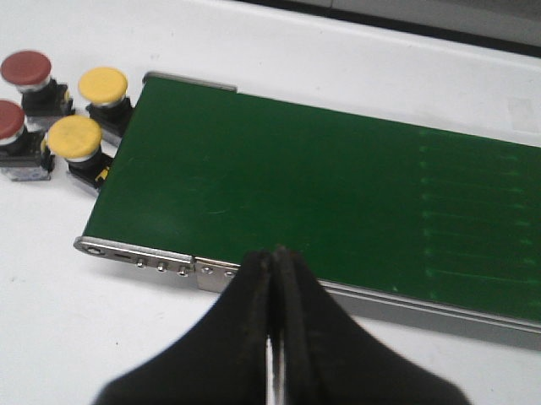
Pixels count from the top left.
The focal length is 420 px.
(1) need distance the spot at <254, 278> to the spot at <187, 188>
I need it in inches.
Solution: 8.7 in or so.
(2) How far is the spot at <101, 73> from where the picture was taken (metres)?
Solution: Maybe 0.343 m.
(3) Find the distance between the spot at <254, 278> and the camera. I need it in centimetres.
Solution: The spot at <254, 278> sits about 9.3 cm away.
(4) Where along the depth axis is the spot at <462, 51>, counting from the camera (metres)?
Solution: Maybe 0.504 m.
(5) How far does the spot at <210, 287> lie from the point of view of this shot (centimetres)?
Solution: About 32.7 cm.
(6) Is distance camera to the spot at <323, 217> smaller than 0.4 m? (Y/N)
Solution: Y
